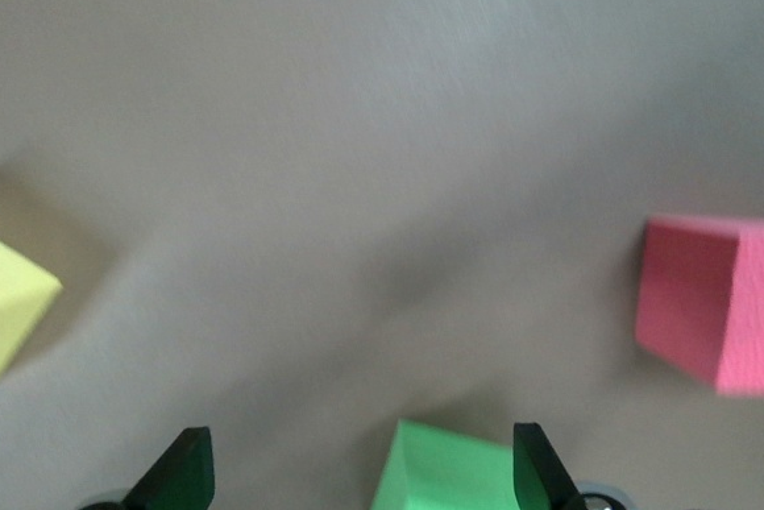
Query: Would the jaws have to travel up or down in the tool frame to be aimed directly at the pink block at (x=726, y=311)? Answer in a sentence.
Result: In the gripper's frame, pointing straight at the pink block at (x=726, y=311) requires the gripper to move up.
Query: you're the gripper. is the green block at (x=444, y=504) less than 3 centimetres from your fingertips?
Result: No
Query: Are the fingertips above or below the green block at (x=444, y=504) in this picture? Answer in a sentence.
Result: The fingertips appear above the green block at (x=444, y=504) in the picture.
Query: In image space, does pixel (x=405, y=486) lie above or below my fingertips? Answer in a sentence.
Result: In the image, pixel (x=405, y=486) is below the fingertips.
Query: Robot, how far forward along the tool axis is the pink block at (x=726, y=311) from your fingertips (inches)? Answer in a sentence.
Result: Counting only the direction the gripper points, the pink block at (x=726, y=311) is ahead of the jaw tips by 0.9 inches.
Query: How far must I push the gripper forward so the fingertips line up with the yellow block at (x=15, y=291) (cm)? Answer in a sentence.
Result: In the gripper's forward direction, the gap from the tips to the yellow block at (x=15, y=291) measures 4.1 centimetres.
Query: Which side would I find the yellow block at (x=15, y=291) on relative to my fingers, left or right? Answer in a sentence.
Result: To grasp the yellow block at (x=15, y=291), the jaws have to slide left.
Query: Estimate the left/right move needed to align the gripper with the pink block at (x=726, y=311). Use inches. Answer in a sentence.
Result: The off-center distance of the pink block at (x=726, y=311) from the gripper centerline is 5.2 inches to the right.
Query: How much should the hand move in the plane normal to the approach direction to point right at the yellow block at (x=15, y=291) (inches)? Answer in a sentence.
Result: Aligning the claw with the yellow block at (x=15, y=291) in the tool frame takes 5.5 inches to the left and 1.5 inches up.
